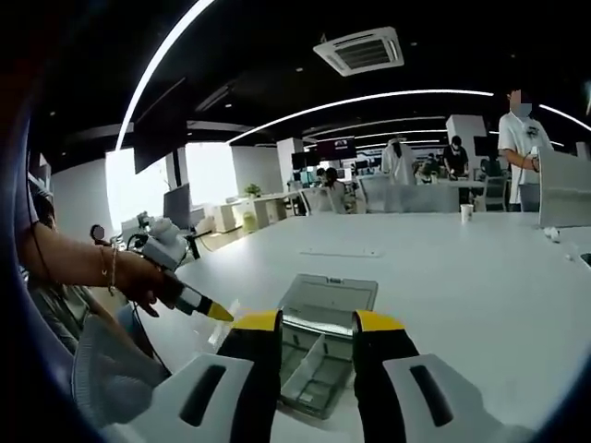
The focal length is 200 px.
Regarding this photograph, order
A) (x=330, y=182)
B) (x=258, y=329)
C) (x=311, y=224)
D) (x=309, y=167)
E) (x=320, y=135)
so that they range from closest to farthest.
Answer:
(x=258, y=329) < (x=311, y=224) < (x=330, y=182) < (x=309, y=167) < (x=320, y=135)

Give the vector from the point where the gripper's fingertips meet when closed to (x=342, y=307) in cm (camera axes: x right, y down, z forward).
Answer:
(4.2, 8.3, 17.6)

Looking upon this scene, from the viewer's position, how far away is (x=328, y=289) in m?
0.344

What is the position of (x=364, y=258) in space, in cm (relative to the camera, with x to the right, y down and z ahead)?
(17.0, 10.5, 59.0)

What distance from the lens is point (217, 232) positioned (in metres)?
4.816

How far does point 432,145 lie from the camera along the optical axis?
4.870 meters

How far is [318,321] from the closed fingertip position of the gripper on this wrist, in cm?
19.4

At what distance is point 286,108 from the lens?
153.11 inches

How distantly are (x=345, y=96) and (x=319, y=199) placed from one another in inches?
107.00

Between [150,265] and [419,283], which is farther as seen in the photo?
[419,283]

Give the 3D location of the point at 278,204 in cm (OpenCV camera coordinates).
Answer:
(-79.4, -52.8, 481.6)

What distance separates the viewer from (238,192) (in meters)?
5.188

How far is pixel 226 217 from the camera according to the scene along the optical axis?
463.3cm

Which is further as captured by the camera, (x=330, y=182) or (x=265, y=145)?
(x=265, y=145)

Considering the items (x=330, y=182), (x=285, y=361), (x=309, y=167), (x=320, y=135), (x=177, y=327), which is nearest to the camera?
(x=285, y=361)

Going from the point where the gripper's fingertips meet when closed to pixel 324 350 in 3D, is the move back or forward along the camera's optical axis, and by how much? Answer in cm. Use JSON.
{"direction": "forward", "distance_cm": 12.5}

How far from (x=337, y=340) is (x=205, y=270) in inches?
23.67

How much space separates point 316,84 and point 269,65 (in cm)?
105.9

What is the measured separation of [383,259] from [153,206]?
440.5cm

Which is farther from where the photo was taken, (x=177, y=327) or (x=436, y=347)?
(x=177, y=327)

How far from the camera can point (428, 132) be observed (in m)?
4.668

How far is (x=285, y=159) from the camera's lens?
18.162 ft

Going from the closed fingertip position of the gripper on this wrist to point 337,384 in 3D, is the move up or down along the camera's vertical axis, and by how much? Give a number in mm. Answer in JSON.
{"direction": "down", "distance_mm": 161}

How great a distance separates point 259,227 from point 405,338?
4423 mm

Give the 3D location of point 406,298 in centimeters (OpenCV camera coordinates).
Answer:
(20.5, 15.5, 35.7)

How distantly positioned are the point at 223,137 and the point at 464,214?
5623mm

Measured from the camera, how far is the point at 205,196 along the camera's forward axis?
4501mm
